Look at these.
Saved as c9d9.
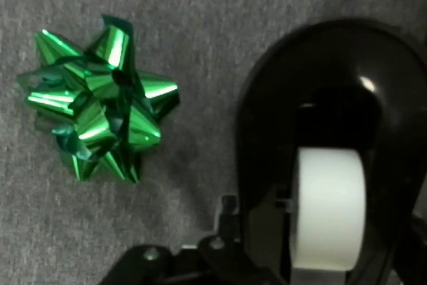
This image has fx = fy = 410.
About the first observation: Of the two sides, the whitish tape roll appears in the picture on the right.
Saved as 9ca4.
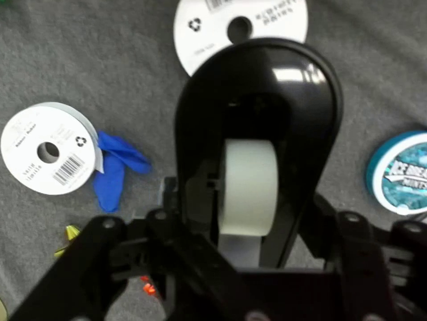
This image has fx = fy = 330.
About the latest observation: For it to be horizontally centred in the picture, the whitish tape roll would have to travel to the right.
